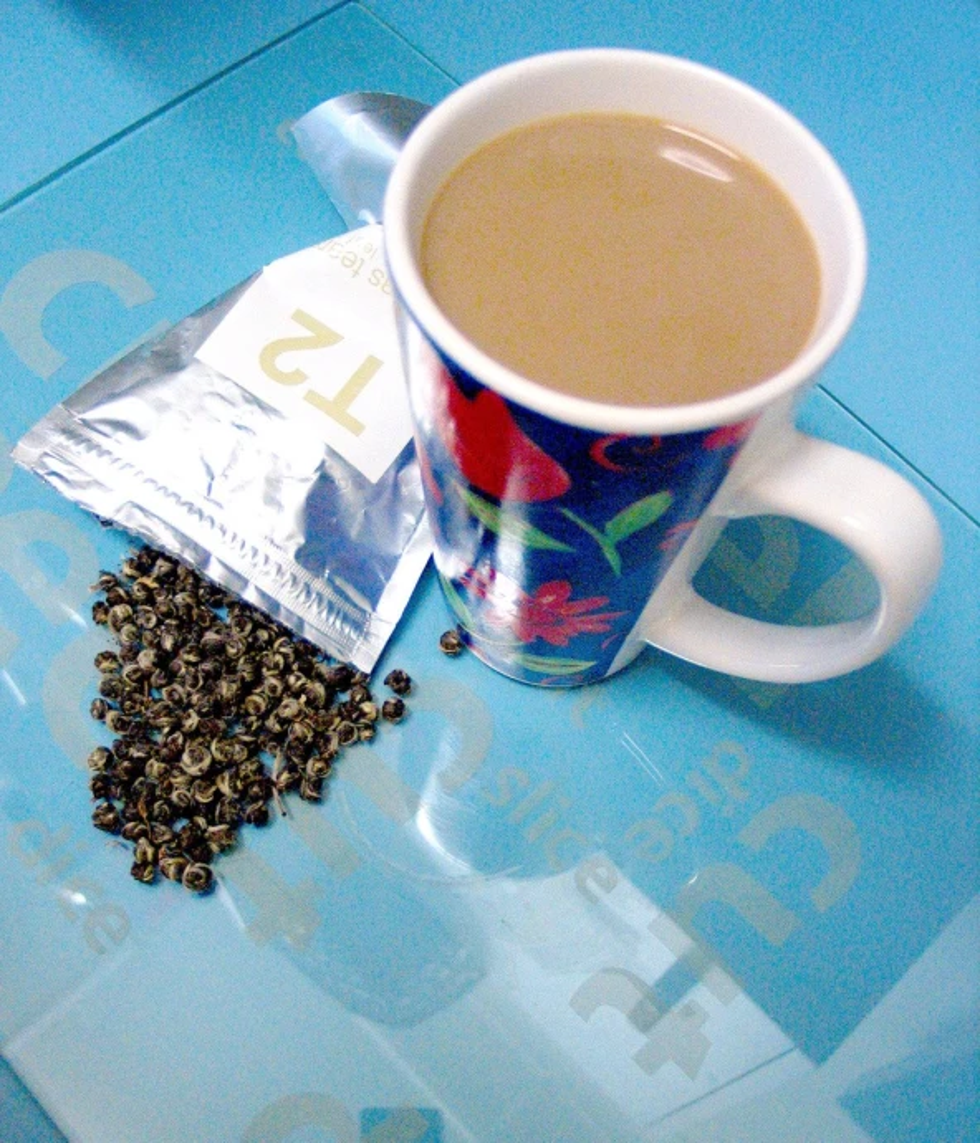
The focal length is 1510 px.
1. What's the distance to the silver foil tea packet from the camera position? Tell me briefly.
Depth: 0.398 m.
2. What's the z-distance of the mug rim from the camera? Tell me briefly.
Estimated at 0.253 m.
3. Please report the distance between the lens and point (303, 548). Tell me briefly.
Approximately 0.392 m.
4. Depth-wise, which is further back, the pile of tea leaves or the milky tea in mug? Tell me briefly.
The pile of tea leaves is further away.
5. How far is point (206, 945) from me, looking through this camera? Tell me briefly.
0.371 m or so.
